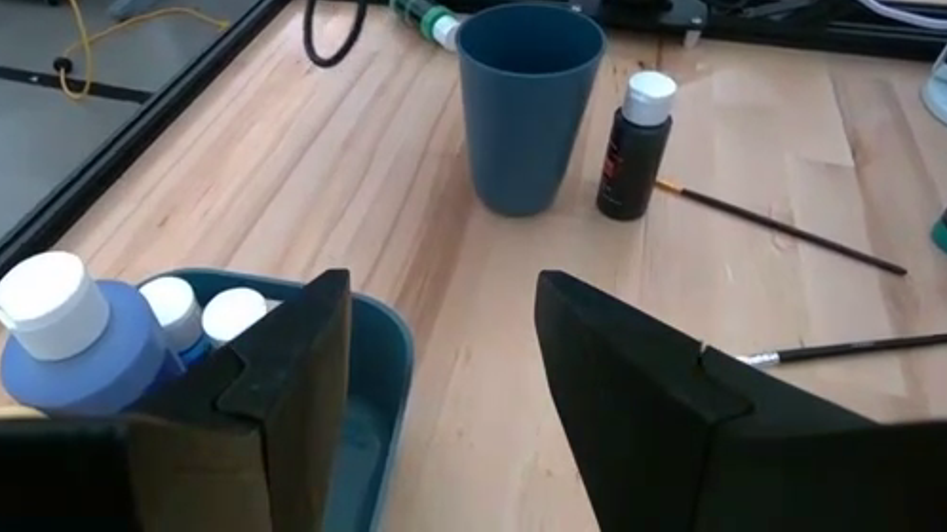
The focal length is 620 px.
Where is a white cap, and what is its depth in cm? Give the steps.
Position in the image: (54, 310)
Edge pixels: (23, 263), (78, 352)
Size in the image = sqrt((78 - 23)^2 + (352 - 263)^2) = 105 px
True size ≈ 3.2 cm
Distance from the camera = focal length * true size / size in the image = 620 * 3.2 / 105 = 18.9 cm
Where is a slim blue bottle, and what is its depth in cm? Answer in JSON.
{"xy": [88, 358], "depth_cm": 19.3}
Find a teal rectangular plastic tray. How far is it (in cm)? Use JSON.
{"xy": [379, 352], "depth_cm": 28.8}
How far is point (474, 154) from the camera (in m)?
0.401
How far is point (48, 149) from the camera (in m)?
1.937
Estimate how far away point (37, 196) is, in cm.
176.7
